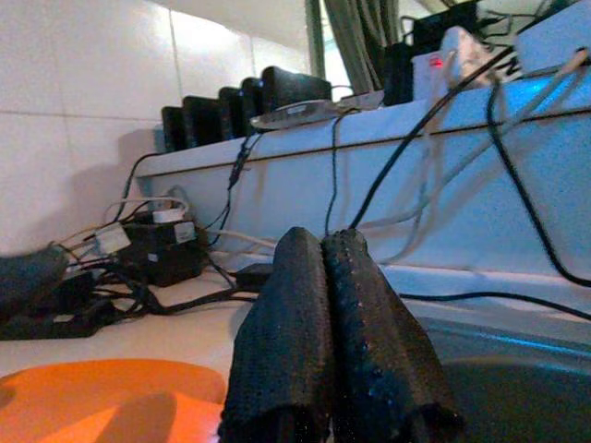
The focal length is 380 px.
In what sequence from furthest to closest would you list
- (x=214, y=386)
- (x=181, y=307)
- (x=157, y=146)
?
(x=157, y=146)
(x=181, y=307)
(x=214, y=386)

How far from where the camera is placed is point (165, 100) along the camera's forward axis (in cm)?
87.5

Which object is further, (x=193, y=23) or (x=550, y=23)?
(x=193, y=23)

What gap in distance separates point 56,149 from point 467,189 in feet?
2.38

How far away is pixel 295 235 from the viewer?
0.10 metres

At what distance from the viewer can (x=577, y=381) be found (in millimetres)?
288

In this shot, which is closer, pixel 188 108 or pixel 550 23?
pixel 550 23

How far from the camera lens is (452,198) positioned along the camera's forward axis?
1.371ft

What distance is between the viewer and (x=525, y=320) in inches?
14.28

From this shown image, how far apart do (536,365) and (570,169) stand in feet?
0.60

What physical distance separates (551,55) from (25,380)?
1.788 feet

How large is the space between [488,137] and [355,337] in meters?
0.38

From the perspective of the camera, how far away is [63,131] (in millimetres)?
716

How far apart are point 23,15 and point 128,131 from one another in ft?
0.86

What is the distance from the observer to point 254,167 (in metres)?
0.60

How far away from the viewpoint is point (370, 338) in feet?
0.20

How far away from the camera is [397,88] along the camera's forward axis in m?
0.49

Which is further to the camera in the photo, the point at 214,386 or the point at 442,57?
the point at 442,57

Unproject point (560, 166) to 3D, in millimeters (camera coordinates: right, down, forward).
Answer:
(252, -49, 346)

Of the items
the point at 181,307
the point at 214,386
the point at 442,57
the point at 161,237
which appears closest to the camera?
the point at 214,386

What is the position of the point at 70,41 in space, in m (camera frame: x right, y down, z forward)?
(-0.449, -0.352, 0.732)

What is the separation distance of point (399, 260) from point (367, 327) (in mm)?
434

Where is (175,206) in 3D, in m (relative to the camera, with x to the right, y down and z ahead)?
(-0.243, -0.023, 0.750)
